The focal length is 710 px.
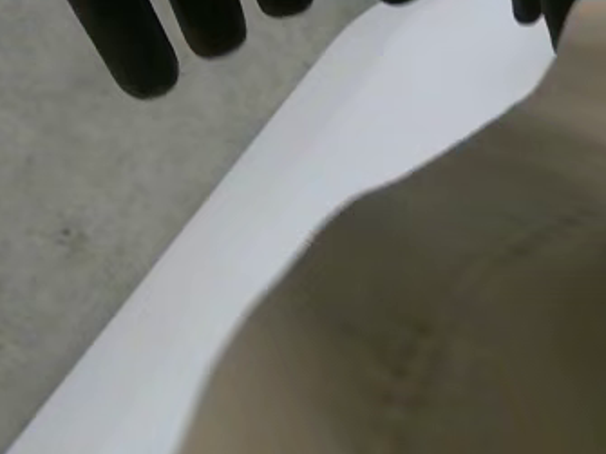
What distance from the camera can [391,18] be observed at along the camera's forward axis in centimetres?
73.1

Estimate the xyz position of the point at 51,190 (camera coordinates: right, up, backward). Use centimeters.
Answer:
(-21.1, 3.2, -62.8)

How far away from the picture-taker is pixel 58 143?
639 mm

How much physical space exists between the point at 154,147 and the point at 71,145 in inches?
3.07

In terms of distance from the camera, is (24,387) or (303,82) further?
(303,82)

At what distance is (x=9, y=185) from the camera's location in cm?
60.9

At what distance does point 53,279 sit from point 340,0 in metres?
0.487

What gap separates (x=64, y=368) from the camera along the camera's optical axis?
61.0 centimetres

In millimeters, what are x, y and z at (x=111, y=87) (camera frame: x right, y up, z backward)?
(-176, 130, -675)

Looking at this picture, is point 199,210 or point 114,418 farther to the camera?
point 199,210

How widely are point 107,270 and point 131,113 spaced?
15.0 centimetres

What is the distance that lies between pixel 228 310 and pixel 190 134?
0.308 m

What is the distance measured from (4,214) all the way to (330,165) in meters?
0.275

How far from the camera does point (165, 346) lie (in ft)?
1.613

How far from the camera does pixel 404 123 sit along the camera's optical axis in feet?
1.550

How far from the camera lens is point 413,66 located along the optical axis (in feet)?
1.815

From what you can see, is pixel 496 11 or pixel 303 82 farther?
pixel 303 82

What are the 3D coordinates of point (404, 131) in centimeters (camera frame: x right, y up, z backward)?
(6.8, 6.4, -46.4)

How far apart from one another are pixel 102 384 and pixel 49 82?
0.275m

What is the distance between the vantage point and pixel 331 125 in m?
0.587

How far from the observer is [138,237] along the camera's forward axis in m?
0.668
